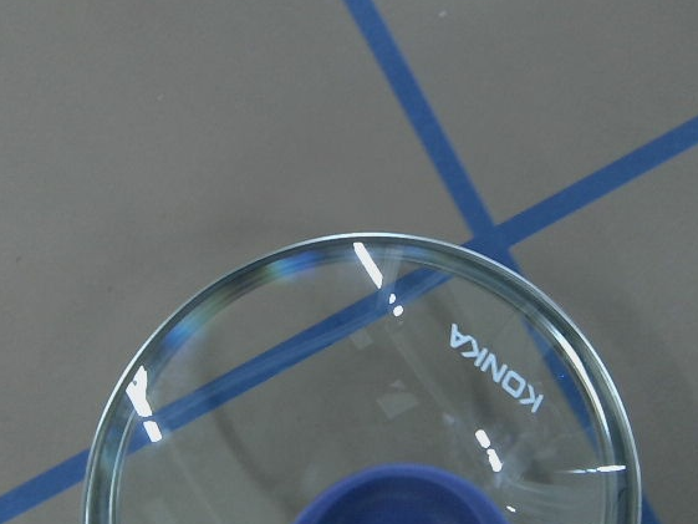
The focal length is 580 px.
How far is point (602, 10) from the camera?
0.780ft

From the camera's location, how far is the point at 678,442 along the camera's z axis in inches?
9.38

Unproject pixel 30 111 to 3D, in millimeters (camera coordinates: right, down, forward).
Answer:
(-127, -60, 231)

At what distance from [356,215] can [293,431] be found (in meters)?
0.090

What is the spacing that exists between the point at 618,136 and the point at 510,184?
0.163ft

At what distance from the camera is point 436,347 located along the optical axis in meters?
0.230

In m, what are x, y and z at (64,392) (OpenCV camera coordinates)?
(-0.114, 0.052, 0.232)

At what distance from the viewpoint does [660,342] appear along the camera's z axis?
0.238m

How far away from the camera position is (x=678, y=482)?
0.238m

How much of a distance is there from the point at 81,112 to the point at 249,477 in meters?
0.160

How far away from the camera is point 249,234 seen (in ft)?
0.766

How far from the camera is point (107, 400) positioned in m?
0.232

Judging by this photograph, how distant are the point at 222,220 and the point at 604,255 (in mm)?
157

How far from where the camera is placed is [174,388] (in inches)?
9.04

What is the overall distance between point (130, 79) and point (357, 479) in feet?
0.590

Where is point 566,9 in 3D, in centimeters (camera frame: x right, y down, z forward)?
(9.0, -10.4, 23.7)

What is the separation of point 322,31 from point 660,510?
24.2cm

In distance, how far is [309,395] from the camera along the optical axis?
23.2cm
